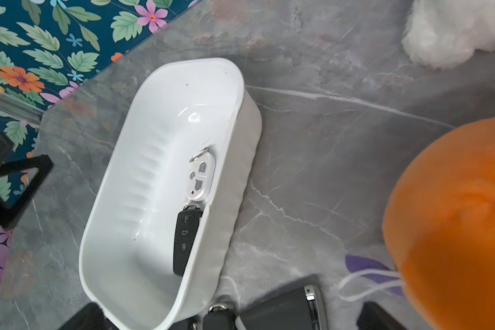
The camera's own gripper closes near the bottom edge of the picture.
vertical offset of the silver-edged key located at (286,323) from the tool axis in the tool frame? Down by 0.102m
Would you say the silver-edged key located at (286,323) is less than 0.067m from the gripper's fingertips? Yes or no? No
